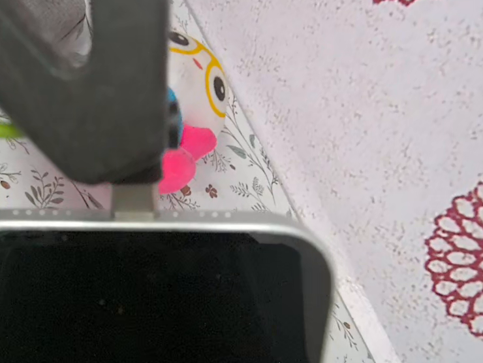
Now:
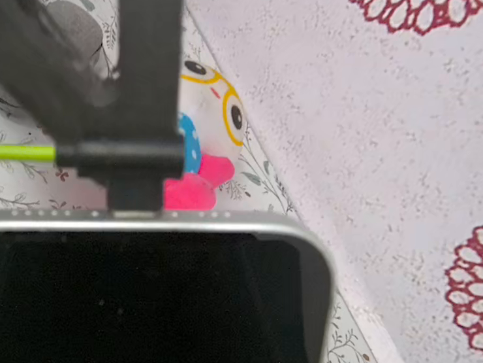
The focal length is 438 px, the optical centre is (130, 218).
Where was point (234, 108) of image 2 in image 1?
[217, 79]
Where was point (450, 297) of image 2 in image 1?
[429, 266]
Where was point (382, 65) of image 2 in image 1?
[367, 36]
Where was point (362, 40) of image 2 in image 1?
[348, 11]
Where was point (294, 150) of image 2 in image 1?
[280, 124]
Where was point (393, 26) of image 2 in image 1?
out of view
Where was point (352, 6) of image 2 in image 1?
out of view
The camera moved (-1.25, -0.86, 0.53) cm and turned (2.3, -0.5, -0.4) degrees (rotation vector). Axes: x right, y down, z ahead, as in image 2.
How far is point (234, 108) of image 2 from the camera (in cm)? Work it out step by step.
In image 1: (217, 79)
Lens distortion: small, but non-square pixels can throw off triangulation
Estimated depth: about 43.4 cm
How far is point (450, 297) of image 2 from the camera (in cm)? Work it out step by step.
In image 1: (429, 266)
Lens distortion: small, but non-square pixels can throw off triangulation
Estimated depth: about 49.3 cm
